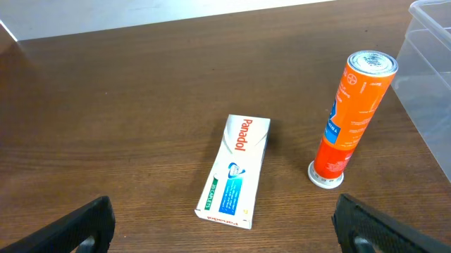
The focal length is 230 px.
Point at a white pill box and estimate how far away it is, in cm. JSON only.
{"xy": [226, 204], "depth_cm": 20.3}
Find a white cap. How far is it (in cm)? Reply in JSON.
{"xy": [328, 183], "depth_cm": 22.7}
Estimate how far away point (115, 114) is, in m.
0.347
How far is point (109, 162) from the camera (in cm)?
28.6
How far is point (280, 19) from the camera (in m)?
0.502
